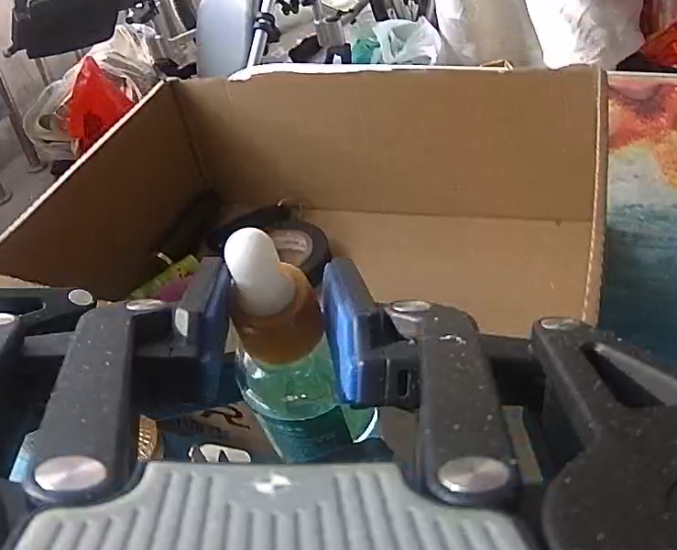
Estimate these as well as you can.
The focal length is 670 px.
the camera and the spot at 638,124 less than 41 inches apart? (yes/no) Yes.
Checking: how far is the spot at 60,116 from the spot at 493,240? About 56.9 inches.
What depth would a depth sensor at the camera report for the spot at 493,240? About 18.2 inches.
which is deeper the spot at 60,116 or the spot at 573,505 The spot at 60,116.
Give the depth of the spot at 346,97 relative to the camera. About 17.7 inches.
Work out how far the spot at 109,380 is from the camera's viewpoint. About 3.0 inches.
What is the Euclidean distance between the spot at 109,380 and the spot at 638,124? About 21.3 inches.
